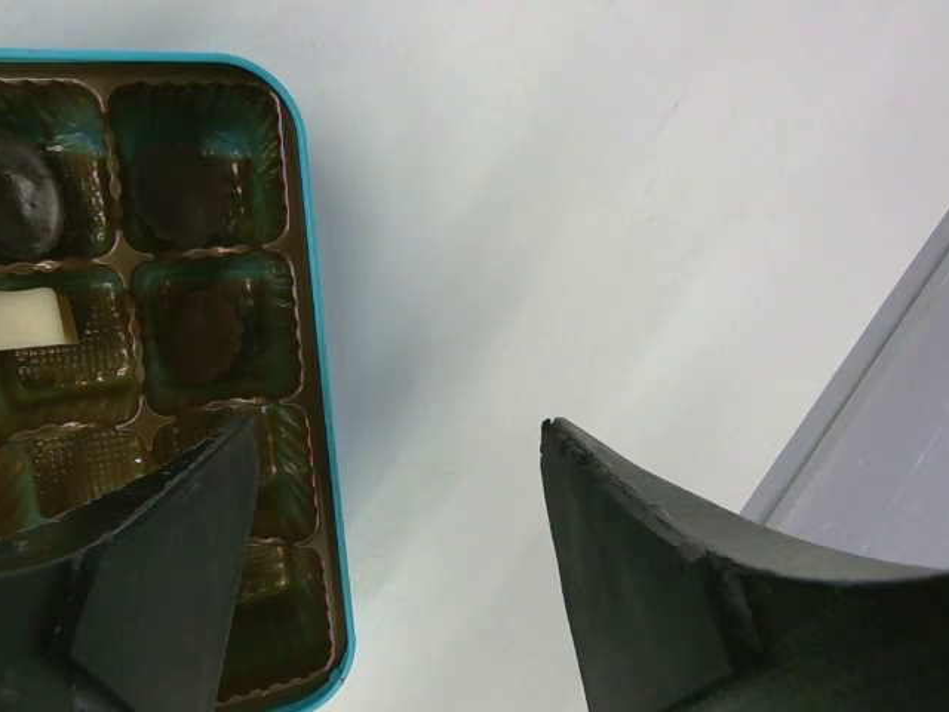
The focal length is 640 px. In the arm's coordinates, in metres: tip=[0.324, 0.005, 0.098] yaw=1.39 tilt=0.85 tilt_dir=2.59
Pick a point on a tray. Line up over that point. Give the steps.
Tray: pixel (34, 466)
Spot straight below the gripper: (306, 379)
Offset right in the picture ≈ -0.085 m
Offset up in the picture ≈ -0.018 m
Picture right, in the arm's axes = (cos(yaw), sin(yaw)) = (cos(1.39), sin(1.39)) = (0.180, 0.984)
Picture up, in the arm's axes = (-sin(yaw), cos(yaw)) = (-0.984, 0.180)
Move = offset right × picture right + offset up × picture up = -0.085 × (0.180, 0.984) + (-0.018) × (-0.984, 0.180) = (0.002, -0.087) m
Target = tip + move = (0.324, 0.005) + (0.002, -0.087) = (0.326, -0.082) m
Length of the move = √(0.002² + (-0.087)²) = 0.087 m
Lined up already (within 0.02 m)? 0.087 ≥ 0.02, so no
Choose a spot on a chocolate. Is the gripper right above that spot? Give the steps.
Chocolate: pixel (8, 196)
Spot straight below the gripper: (306, 379)
Offset right in the picture ≈ -0.086 m
Offset up in the picture ≈ 0.057 m
Picture right, in the arm's axes = (cos(yaw), sin(yaw)) = (cos(1.39), sin(1.39)) = (0.180, 0.984)
Picture up, in the arm's axes = (-sin(yaw), cos(yaw)) = (-0.984, 0.180)
Move = offset right × picture right + offset up × picture up = -0.086 × (0.180, 0.984) + 0.057 × (-0.984, 0.180) = (-0.072, -0.074) m
Target = tip + move = (0.324, 0.005) + (-0.072, -0.074) = (0.252, -0.069) m
Length of the move = √((-0.072)² + (-0.074)²) = 0.103 m
Lined up (within 0.02 m)? 0.103 ≥ 0.02, so no
